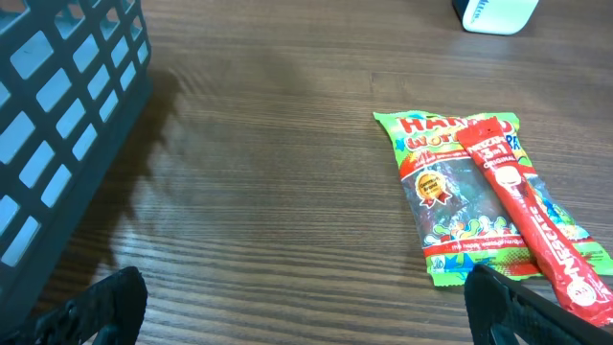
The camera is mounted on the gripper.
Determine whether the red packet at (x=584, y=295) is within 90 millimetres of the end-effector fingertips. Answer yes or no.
No

